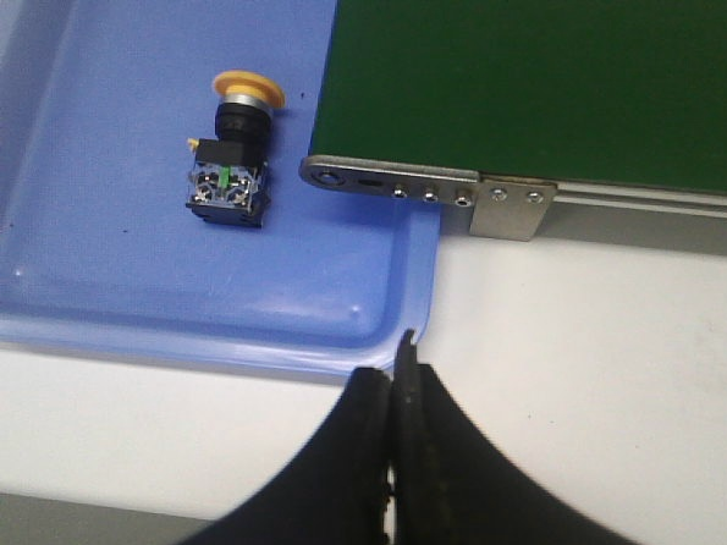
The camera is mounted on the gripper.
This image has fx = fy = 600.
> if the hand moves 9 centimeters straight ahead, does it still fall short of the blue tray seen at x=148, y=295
yes
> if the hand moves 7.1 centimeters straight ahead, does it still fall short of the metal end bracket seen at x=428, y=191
yes
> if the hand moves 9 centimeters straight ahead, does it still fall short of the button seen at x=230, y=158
yes
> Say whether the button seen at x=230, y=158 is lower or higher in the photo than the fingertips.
In the photo, the button seen at x=230, y=158 appears higher than the fingertips.
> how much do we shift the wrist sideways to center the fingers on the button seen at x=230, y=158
It's 8.0 centimeters to the left.
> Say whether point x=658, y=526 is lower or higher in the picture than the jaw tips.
In the picture, point x=658, y=526 appears lower than the jaw tips.
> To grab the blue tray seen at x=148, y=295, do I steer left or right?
For the blue tray seen at x=148, y=295, it's left.
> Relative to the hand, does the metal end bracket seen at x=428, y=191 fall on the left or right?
Right for the metal end bracket seen at x=428, y=191.
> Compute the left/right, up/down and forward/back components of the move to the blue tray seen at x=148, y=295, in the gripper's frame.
You'd move 12.6 centimeters to the left, 5.4 centimeters down and 20.2 centimeters forward.
